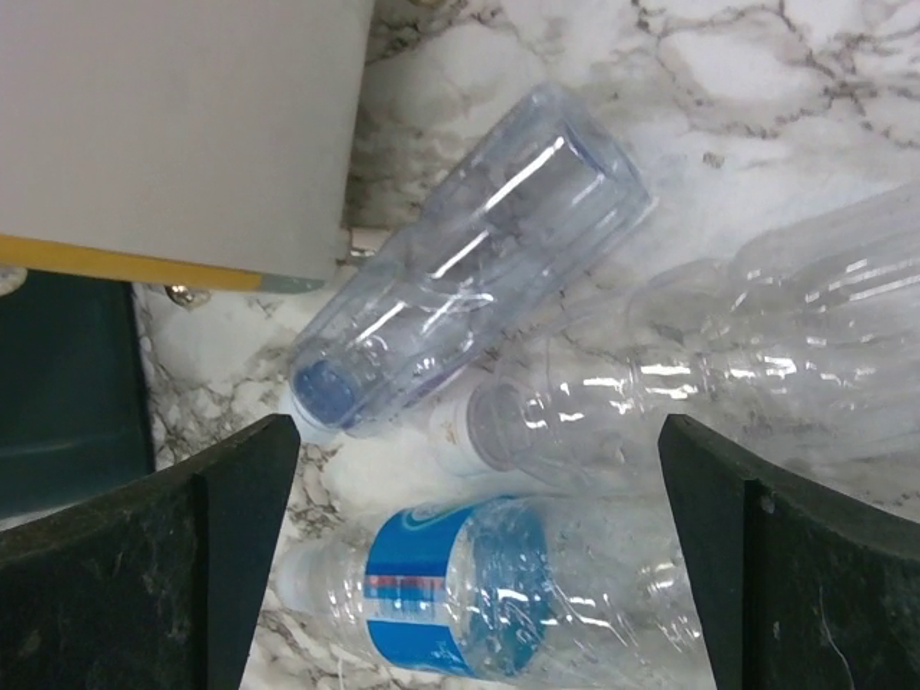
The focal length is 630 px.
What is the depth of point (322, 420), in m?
0.259
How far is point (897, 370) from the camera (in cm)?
18.2
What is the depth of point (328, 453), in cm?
32.6
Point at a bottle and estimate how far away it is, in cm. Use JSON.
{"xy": [542, 197], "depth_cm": 23.0}
